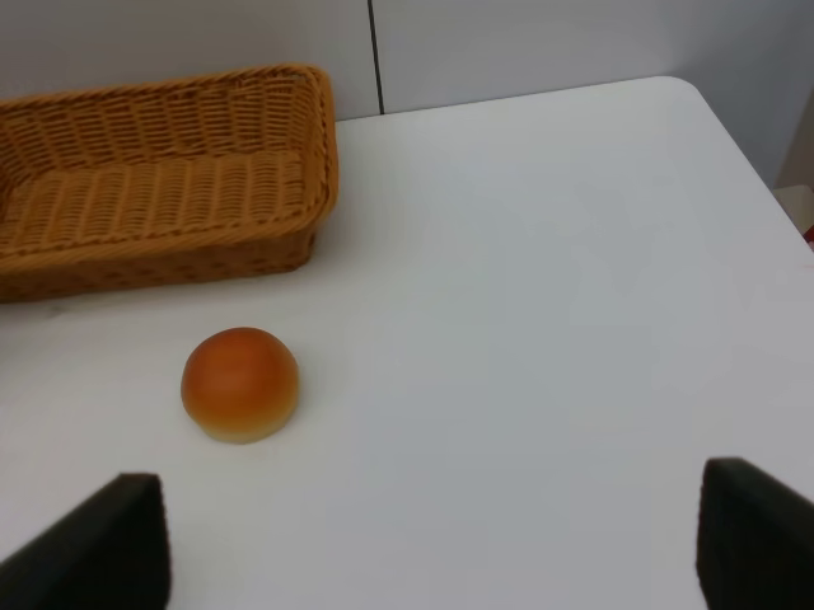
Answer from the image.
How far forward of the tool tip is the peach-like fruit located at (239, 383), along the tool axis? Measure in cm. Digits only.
27.6
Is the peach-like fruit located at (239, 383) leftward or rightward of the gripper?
left
